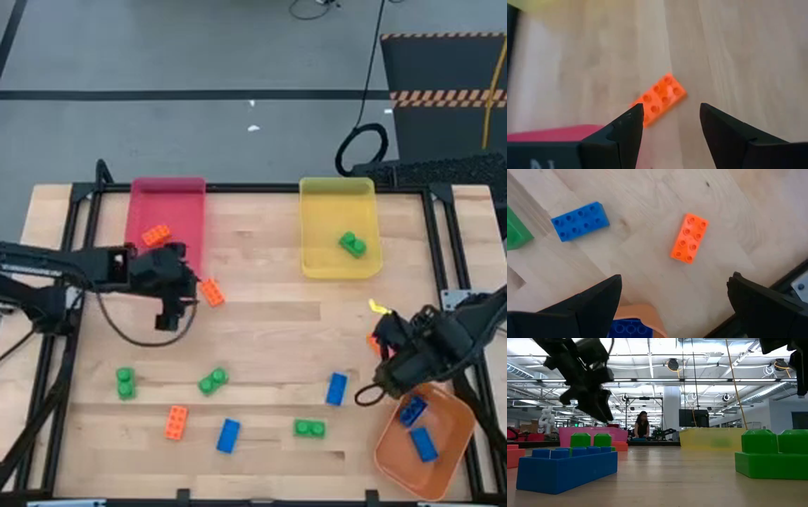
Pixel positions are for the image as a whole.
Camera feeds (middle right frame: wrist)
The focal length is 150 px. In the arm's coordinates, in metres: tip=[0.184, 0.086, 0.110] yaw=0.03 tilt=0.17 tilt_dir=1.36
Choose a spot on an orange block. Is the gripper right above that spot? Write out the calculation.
Orange block: pixel (689, 238)
Going straight down, the gripper lands at: (662, 252)
Error right in the picture ≈ 0.035 m
Error up in the picture ≈ 0.022 m
Picture right, in the arm's axes = (cos(yaw), sin(yaw)) = (cos(0.03), sin(0.03)) = (1.000, 0.030)
Picture up, in the arm's axes = (-sin(yaw), cos(yaw)) = (-0.030, 1.000)
Move = error right × picture right + error up × picture up = 0.035 × (1.000, 0.030) + 0.022 × (-0.030, 1.000) = (0.034, 0.023) m
Goal = tip + move = (0.184, 0.086) + (0.034, 0.023) = (0.218, 0.109) m
Length of the move = √(0.034² + 0.023²) = 0.041 m
Lined up (within 0.02 m)? 0.041 ≥ 0.02, so no
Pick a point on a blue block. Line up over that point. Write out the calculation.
Blue block: pixel (580, 221)
Going straight down, the gripper lands at: (662, 252)
Error right in the picture ≈ -0.104 m
Error up in the picture ≈ 0.044 m
Picture right, in the arm's axes = (cos(yaw), sin(yaw)) = (cos(0.03), sin(0.03)) = (1.000, 0.030)
Picture up, in the arm's axes = (-sin(yaw), cos(yaw)) = (-0.030, 1.000)
Move = error right × picture right + error up × picture up = -0.104 × (1.000, 0.030) + 0.044 × (-0.030, 1.000) = (-0.105, 0.041) m
Goal = tip + move = (0.184, 0.086) + (-0.105, 0.041) = (0.079, 0.127) m
Length of the move = √((-0.105)² + 0.041²) = 0.113 m
Already lined up (within 0.02 m)? 0.113 ≥ 0.02, so no
